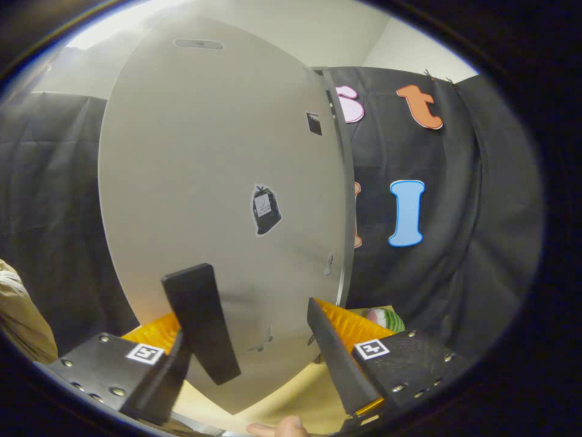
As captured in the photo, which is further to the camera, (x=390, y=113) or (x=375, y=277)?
(x=375, y=277)

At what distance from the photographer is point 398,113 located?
67.5 cm

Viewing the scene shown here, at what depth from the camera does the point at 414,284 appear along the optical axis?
2.638ft

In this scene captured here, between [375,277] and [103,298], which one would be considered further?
[375,277]

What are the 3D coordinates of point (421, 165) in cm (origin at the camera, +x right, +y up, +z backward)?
(57.9, 26.2, -70.0)

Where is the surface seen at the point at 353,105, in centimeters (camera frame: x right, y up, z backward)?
(31.6, 60.2, -76.1)

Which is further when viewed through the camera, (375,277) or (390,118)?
(375,277)

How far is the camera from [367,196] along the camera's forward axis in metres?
0.848

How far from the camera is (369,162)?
807 mm

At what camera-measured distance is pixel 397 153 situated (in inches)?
29.04

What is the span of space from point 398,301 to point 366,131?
3.153 ft

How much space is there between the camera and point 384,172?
0.786 metres

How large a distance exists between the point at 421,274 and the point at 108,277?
4.704 ft

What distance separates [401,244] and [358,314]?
40.2 centimetres

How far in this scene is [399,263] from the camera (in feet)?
2.721

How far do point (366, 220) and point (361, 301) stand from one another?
1.647 ft

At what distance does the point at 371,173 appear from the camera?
814 millimetres
